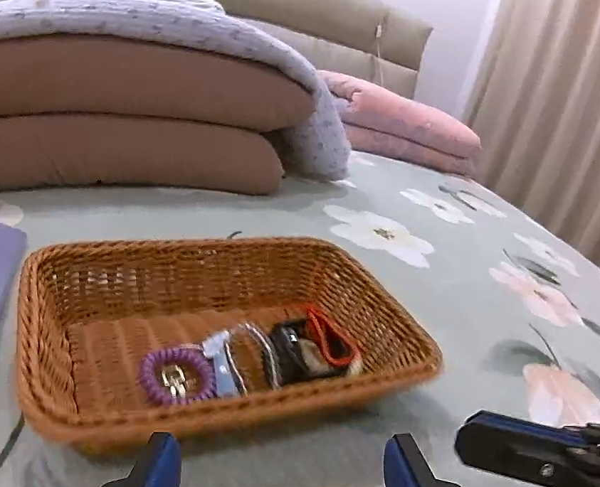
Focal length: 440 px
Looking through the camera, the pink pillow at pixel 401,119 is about 55.8 inches away.
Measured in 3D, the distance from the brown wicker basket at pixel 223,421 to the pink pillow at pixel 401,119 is 53.9 inches.
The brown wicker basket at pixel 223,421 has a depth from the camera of 8.2 inches.
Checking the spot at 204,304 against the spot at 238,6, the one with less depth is the spot at 204,304.
